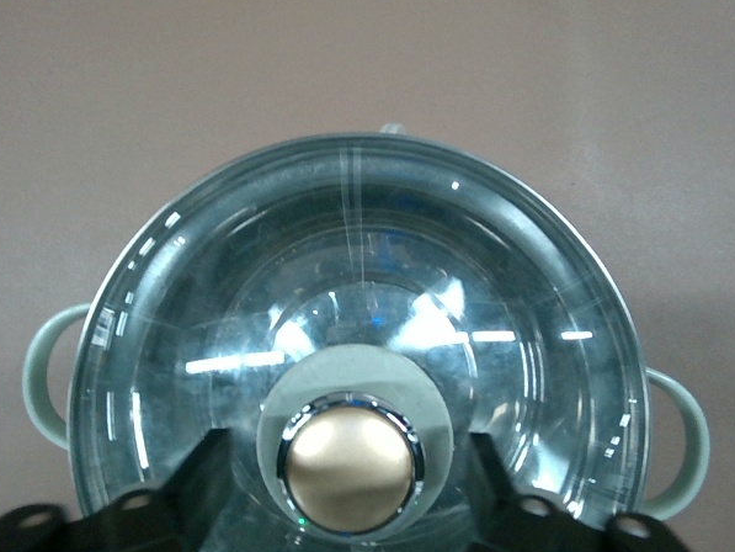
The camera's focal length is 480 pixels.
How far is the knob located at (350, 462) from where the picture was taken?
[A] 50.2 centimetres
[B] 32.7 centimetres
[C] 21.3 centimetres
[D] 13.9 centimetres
D

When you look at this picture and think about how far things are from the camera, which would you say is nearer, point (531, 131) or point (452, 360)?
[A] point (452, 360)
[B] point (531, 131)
A

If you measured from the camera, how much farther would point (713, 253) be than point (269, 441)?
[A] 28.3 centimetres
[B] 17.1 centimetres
B

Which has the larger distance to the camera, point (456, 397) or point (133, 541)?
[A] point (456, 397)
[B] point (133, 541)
A

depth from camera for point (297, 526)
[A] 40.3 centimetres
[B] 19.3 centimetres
B

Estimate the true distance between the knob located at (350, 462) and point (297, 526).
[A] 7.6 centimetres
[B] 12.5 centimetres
A

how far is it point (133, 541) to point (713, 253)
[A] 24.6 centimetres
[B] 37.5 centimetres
B

